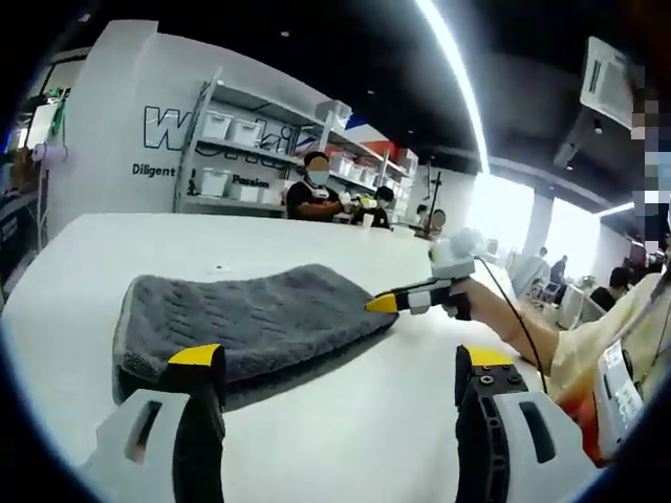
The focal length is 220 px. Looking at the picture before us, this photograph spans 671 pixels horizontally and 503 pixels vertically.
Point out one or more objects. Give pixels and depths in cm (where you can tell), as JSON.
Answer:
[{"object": "tabletop", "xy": [346, 419], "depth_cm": 15.4}, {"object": "towel", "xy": [241, 320], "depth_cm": 21.8}, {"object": "shelving", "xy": [225, 147]}]

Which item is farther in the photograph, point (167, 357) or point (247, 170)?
point (247, 170)

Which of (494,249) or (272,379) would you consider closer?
(272,379)

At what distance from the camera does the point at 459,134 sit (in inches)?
141.19

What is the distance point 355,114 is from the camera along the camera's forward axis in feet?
12.346

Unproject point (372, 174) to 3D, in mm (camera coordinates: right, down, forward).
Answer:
(579, -1344, 3685)

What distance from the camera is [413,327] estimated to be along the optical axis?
1.139 feet

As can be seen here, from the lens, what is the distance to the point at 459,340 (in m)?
0.323

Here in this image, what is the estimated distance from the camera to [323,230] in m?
1.097

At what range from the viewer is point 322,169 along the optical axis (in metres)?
1.873

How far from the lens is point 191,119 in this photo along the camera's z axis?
67.75 inches

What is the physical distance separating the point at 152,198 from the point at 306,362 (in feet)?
8.397

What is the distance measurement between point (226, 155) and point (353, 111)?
103.90 inches

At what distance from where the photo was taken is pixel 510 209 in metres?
4.476

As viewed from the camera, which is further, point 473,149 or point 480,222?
point 480,222

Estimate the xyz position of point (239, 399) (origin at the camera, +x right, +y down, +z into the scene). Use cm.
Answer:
(-8.6, 12.7, 14.6)

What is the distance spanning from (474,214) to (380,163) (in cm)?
318.0

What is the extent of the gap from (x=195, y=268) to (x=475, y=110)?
3.267 metres
